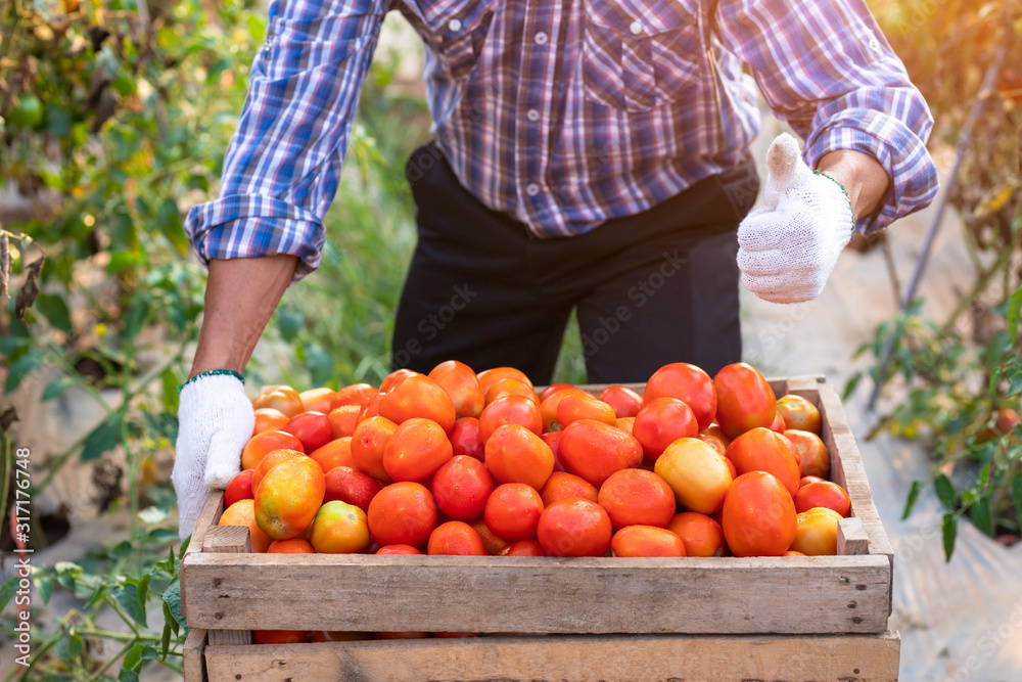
depth from camera for the black trousers
Tell me briefly. It's roughly 141.2cm from the lens.
Give me the range from the camera to the red tomato @ column 758, row 515. Tell me briefly. Approximately 99.1cm.
Estimate how far from the lens the point at column 691, row 69 is. Tell me briefly. Maybe 131.8cm.
Say the depth of the wooden slat @ column 541, row 593. Tell me briefly. About 98.1cm from the camera.
What is the distance between the camera and the pile of tomato @ column 537, row 468? Tell me briefly. Estimated at 105.8cm.
Is the white knit glove @ column 793, row 229 at less than 200cm from the camera? Yes
